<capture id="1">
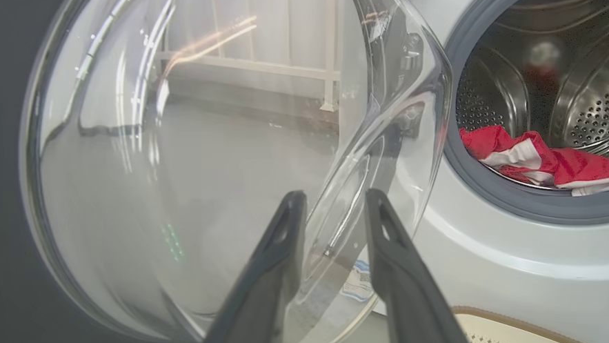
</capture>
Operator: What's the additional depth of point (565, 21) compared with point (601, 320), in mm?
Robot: approximately 126 millimetres
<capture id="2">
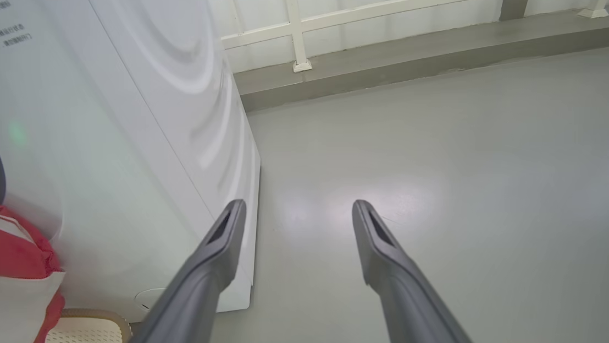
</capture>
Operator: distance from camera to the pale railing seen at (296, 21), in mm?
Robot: approximately 890 millimetres
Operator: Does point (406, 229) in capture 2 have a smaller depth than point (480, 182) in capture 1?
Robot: no
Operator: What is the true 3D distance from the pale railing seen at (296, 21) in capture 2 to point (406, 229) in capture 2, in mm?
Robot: approximately 744 millimetres
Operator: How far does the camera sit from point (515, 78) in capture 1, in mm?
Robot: approximately 664 millimetres
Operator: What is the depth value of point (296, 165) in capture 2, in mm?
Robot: approximately 726 millimetres
